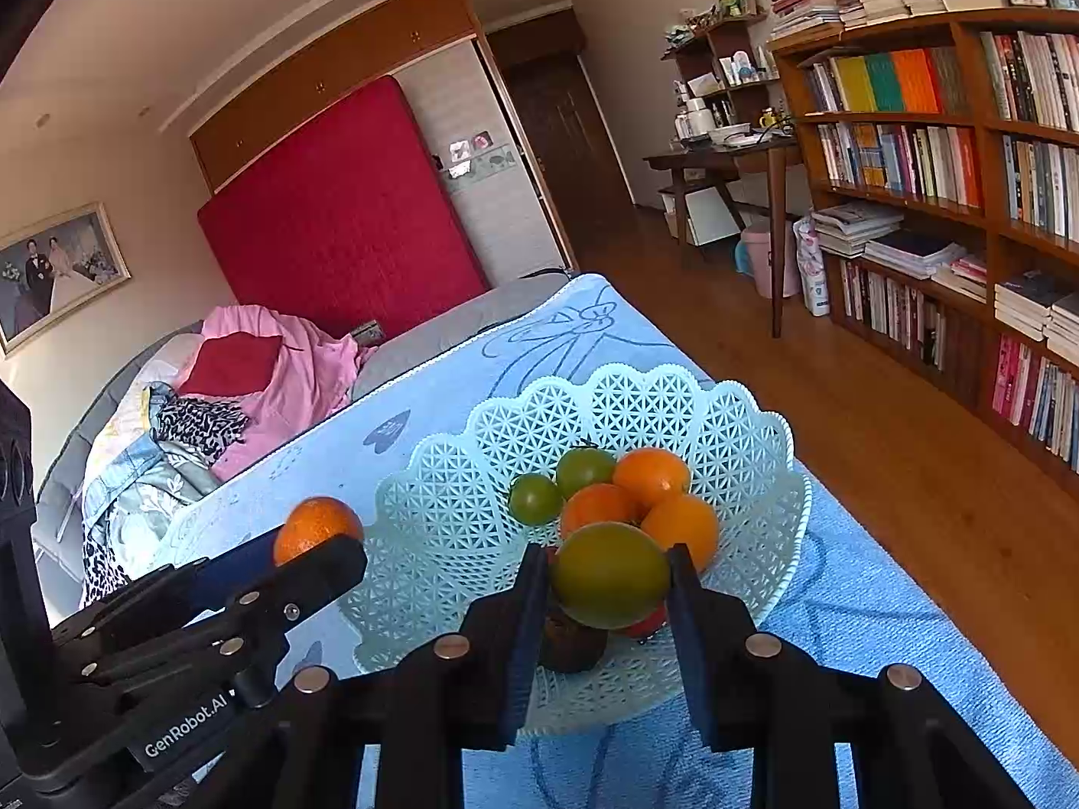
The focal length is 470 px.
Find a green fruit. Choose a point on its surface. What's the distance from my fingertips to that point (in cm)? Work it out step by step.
Where the fingertips would meet: pixel (606, 571), depth ≈ 12.9 cm
Green fruit: pixel (610, 575), depth ≈ 10.8 cm
Forward = object depth − fingertip depth = 10.8 − 12.9 = -2.1 cm
Right of the fingertips ≈ 0.1 cm
Down from the fingertips ≈ -0.5 cm
Total distance = √(forward² + right² + down²) = √((-2.1)² + 0.1² + (-0.5)²) = 2.2 cm
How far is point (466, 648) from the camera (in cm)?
7.6
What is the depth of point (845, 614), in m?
0.167
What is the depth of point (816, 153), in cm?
131.1
